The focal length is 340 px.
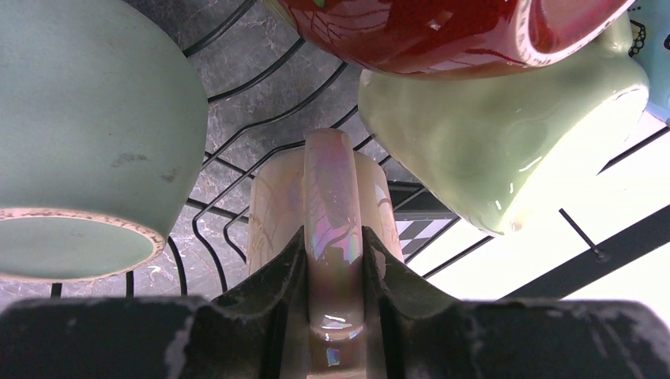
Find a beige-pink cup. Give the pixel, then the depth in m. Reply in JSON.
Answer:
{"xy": [333, 193], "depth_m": 0.124}

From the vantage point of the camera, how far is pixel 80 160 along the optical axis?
0.265 feet

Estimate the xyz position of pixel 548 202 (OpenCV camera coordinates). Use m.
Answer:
(0.086, 0.005, 0.140)

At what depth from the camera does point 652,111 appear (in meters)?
0.13

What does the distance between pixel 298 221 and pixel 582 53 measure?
0.13 metres

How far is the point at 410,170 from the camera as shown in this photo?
161 mm

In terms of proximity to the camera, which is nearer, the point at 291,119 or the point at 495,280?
the point at 291,119

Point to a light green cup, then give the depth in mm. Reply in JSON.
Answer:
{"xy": [490, 134], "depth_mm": 115}

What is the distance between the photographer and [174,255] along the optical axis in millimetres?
272

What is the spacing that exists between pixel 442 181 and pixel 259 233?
3.71 inches

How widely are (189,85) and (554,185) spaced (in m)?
0.14

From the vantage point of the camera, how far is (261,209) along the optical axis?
178 mm

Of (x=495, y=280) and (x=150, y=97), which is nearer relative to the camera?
(x=150, y=97)

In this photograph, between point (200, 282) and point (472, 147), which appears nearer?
point (472, 147)

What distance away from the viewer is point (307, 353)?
11.1 centimetres

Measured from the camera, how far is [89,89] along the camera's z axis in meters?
0.08

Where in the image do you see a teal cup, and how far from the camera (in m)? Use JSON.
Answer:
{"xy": [87, 134], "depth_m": 0.082}

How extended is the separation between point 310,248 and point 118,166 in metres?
0.06

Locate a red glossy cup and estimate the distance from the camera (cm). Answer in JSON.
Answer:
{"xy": [427, 32], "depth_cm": 6.9}

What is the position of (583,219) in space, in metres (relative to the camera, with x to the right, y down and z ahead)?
(0.260, 0.031, 0.361)

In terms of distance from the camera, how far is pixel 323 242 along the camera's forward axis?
0.377 ft
